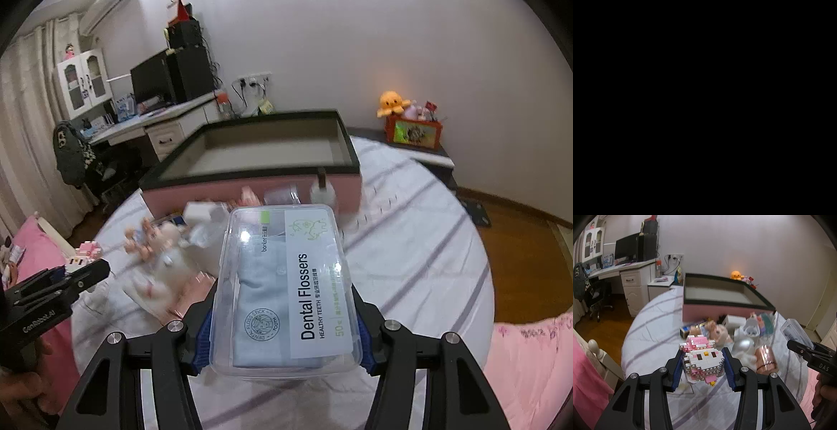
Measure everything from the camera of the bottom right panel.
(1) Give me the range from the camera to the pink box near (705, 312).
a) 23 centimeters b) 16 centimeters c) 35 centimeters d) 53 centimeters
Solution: a)
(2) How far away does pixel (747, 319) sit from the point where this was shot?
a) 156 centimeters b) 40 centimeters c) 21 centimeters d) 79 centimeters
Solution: c)
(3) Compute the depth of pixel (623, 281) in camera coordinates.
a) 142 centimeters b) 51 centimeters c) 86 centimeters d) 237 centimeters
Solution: c)
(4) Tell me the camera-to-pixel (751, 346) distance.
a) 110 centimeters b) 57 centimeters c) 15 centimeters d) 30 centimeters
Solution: c)
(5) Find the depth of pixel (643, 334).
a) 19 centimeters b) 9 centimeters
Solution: a)
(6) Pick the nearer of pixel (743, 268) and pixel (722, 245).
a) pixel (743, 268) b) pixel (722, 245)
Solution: b)
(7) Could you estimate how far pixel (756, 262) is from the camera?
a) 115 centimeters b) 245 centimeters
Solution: a)
